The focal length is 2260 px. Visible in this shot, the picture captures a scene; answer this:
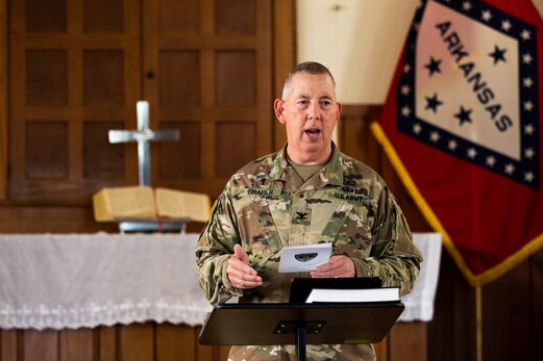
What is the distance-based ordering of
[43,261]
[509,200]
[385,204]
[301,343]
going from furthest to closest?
[509,200], [43,261], [385,204], [301,343]

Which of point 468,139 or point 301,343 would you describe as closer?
point 301,343

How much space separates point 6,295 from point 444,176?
10.8 feet

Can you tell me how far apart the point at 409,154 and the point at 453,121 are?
32 centimetres

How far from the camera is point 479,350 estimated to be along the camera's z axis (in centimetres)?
1306

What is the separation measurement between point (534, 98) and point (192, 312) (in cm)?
318

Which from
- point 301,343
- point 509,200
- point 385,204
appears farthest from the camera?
point 509,200

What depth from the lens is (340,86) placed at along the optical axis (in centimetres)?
1343

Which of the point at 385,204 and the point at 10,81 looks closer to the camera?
the point at 385,204

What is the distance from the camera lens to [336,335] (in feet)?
19.6

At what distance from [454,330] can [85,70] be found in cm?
270

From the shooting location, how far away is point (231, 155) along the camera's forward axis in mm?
13520

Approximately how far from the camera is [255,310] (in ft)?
18.0

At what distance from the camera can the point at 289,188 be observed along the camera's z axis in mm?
6885

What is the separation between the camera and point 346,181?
6.87 metres

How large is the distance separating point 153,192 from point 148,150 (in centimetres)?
80

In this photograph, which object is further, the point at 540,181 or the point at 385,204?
the point at 540,181

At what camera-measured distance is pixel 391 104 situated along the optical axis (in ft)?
42.8

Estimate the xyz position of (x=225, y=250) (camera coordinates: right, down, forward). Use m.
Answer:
(-0.14, 0.21, 6.87)

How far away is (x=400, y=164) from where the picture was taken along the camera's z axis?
13002 millimetres

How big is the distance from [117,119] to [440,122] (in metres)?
1.97

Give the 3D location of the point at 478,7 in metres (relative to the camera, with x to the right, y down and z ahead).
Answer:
(1.21, -1.01, 13.12)

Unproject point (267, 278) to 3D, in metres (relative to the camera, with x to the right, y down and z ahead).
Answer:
(-0.01, 0.29, 6.62)
